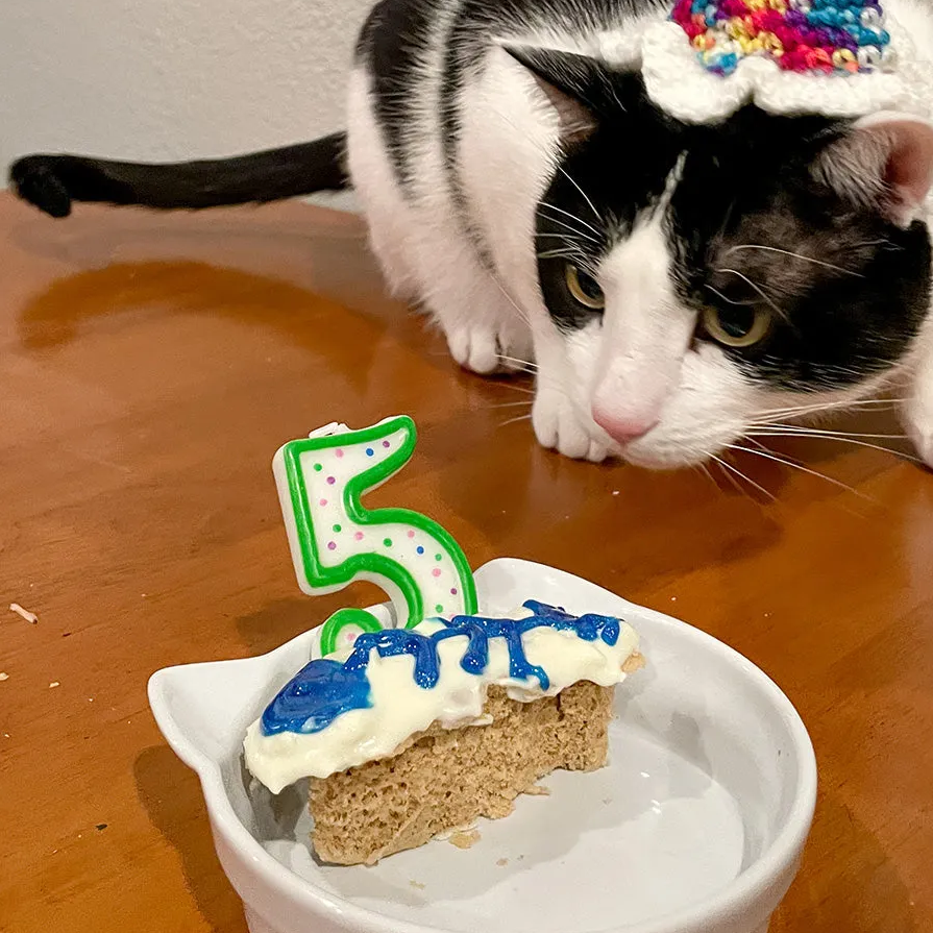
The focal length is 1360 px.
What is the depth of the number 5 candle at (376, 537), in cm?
26.1
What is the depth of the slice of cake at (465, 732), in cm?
23.0
